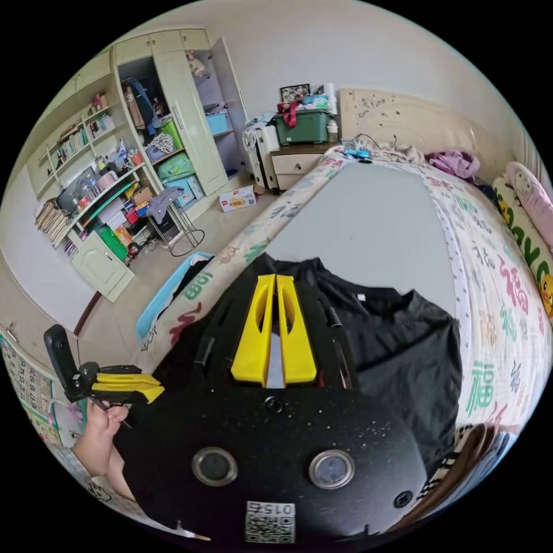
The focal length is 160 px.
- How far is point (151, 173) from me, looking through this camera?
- 45.2 in
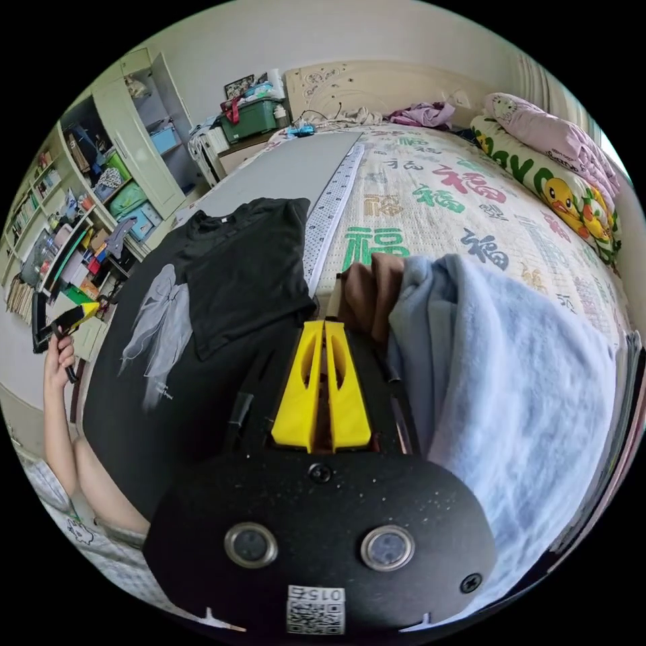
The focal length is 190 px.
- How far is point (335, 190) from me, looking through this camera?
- 13.2 in
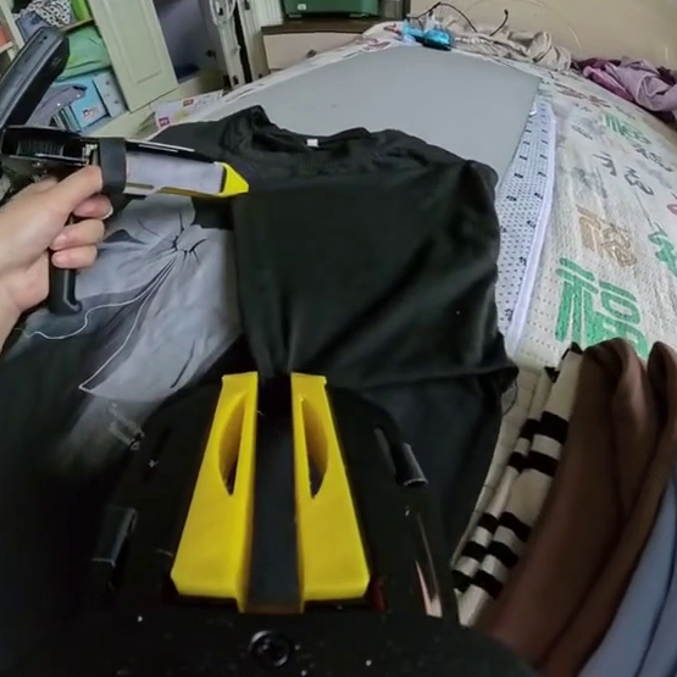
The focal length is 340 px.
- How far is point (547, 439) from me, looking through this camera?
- 6.4 in
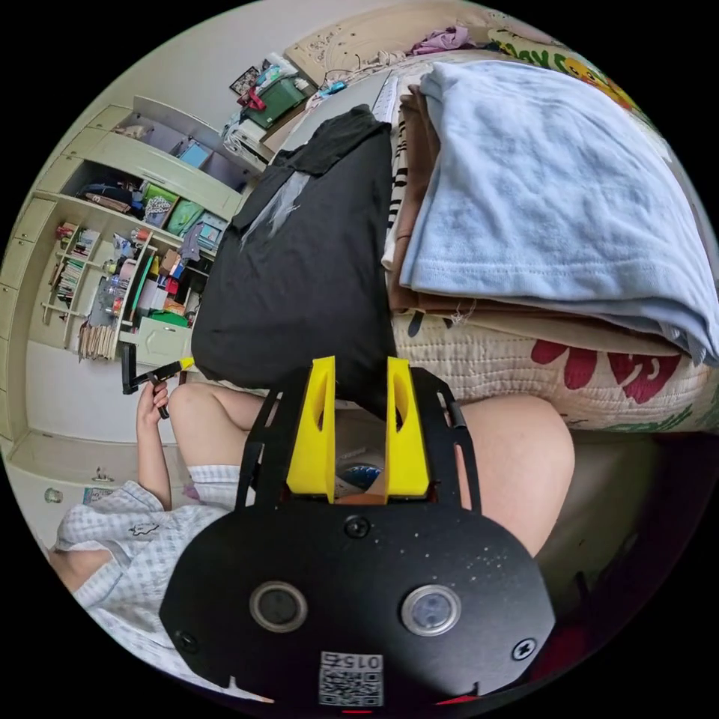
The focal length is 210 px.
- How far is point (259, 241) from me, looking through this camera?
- 13.2 in
